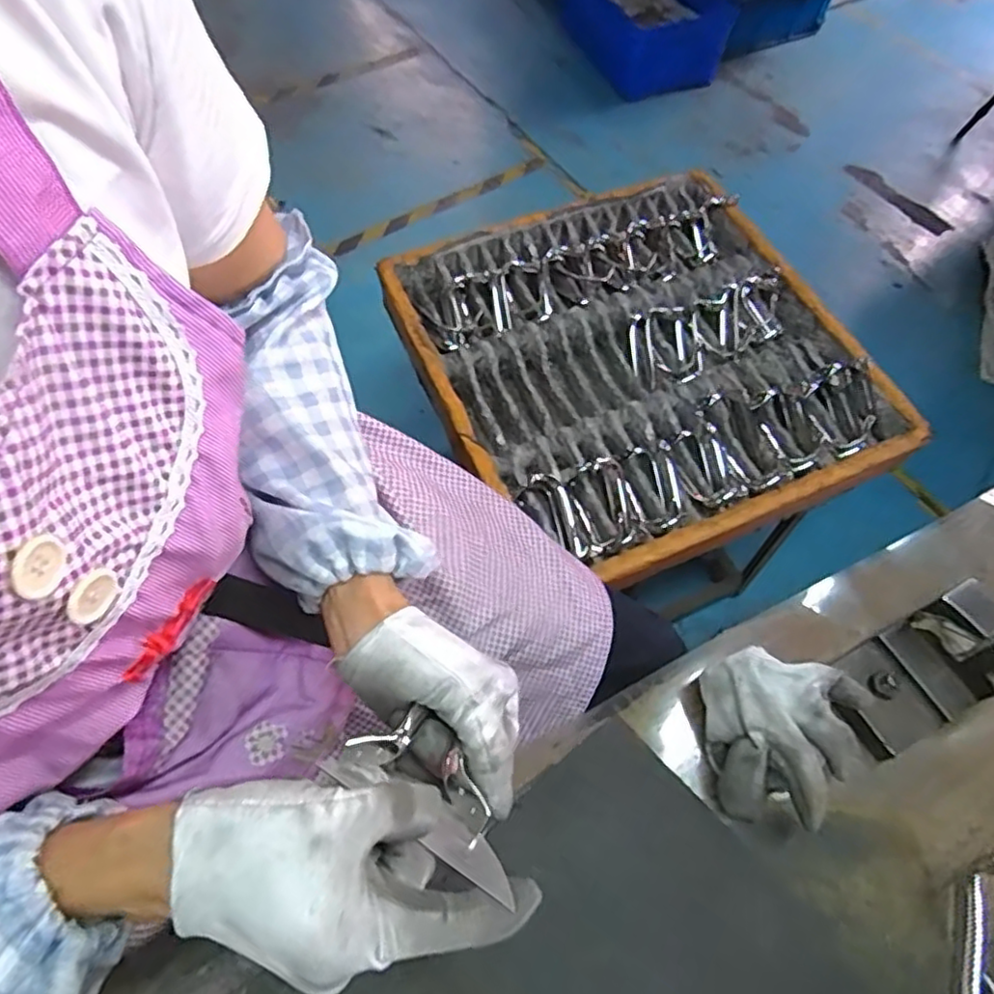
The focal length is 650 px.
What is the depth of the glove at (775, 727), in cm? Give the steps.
Opposite edges: (751, 646), (751, 822)
Real size ≈ 10.4 cm
Size in pixels = 822 - 646 = 176 px
Depth = focal length × real size / size in pixels = 650 × 10.4 / 176 = 38.4 cm
